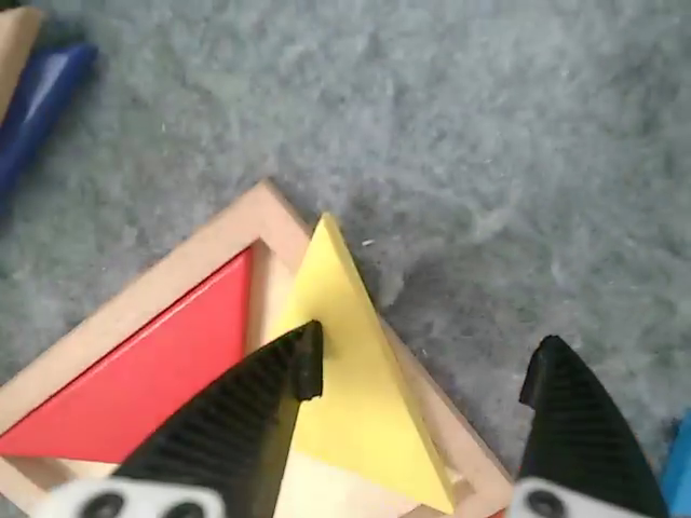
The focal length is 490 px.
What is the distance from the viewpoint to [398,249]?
0.410ft

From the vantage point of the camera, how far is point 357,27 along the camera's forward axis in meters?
0.107

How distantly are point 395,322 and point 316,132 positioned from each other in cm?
5.4

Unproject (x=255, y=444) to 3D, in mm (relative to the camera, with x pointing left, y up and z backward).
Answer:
(18, -33, -86)

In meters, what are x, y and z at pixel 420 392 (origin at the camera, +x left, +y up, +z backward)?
(-0.018, -0.036, -0.132)

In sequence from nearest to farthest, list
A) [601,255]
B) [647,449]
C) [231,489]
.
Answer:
[231,489]
[601,255]
[647,449]

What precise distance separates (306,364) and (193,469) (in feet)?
0.116

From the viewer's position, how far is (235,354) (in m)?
0.127

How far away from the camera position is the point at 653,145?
0.116 metres

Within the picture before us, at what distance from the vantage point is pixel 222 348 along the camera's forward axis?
126mm

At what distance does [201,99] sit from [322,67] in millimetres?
29

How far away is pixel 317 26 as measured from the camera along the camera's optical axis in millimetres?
107

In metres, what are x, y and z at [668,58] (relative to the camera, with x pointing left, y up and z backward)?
(-0.070, 0.045, -0.109)

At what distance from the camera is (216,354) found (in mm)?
126

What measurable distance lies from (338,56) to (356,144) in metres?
0.020

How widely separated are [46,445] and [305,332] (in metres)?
0.083

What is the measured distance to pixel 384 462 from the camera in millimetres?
139

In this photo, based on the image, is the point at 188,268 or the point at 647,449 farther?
the point at 647,449

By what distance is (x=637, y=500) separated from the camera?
0.076 metres

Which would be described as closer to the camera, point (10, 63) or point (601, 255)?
point (10, 63)

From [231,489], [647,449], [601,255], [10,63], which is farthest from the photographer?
[647,449]

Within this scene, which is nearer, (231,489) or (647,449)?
(231,489)

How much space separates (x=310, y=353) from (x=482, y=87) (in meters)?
0.072
